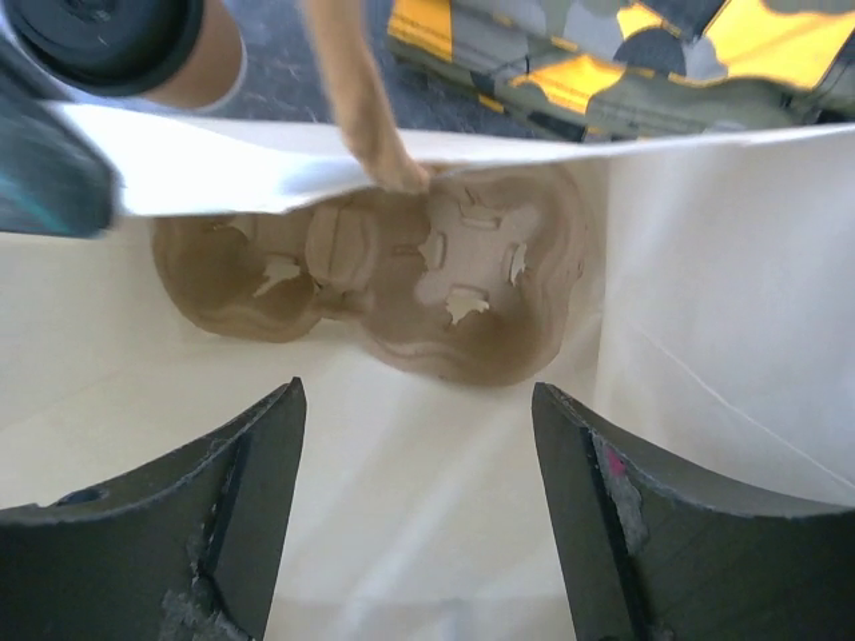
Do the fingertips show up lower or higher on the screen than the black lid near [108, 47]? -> lower
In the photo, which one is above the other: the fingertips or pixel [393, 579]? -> the fingertips
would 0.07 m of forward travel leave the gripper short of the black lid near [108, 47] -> yes
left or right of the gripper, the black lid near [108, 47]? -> left
